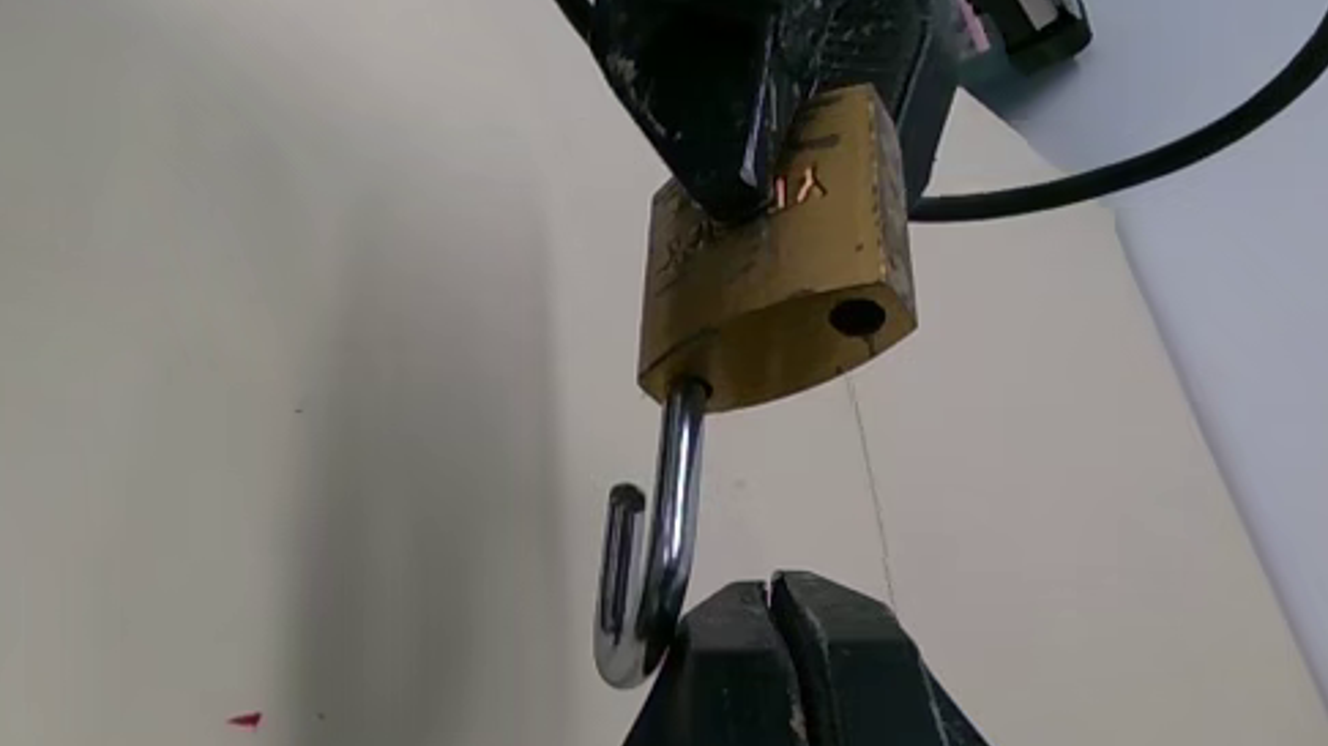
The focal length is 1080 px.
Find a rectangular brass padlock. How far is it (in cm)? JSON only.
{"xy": [766, 307], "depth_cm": 10.3}
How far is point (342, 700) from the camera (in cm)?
23.8
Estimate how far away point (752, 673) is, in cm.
7.3
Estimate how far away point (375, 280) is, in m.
0.305
